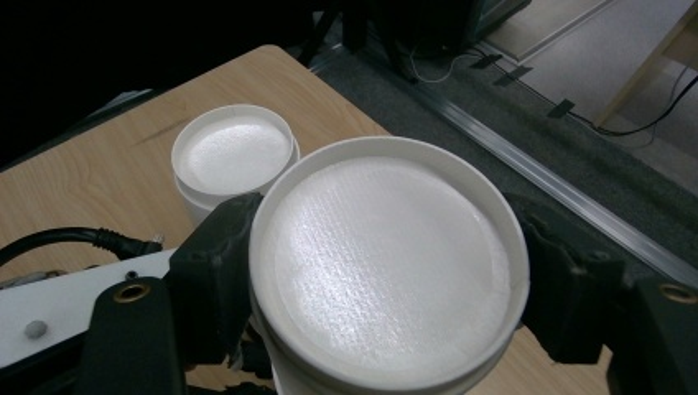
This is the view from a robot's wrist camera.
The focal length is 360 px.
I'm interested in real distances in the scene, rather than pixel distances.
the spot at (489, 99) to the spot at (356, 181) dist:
156cm
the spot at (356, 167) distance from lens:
9cm
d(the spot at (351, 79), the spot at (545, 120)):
81cm
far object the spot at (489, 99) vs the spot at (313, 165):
the spot at (489, 99)
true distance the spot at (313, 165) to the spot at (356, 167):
1cm
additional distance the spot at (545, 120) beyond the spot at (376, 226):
133cm
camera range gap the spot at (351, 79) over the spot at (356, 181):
146cm
